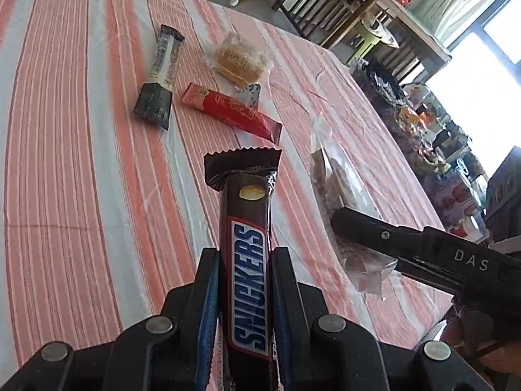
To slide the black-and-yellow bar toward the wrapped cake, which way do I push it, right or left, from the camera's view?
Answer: right
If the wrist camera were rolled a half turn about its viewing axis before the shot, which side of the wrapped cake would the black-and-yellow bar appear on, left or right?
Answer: right
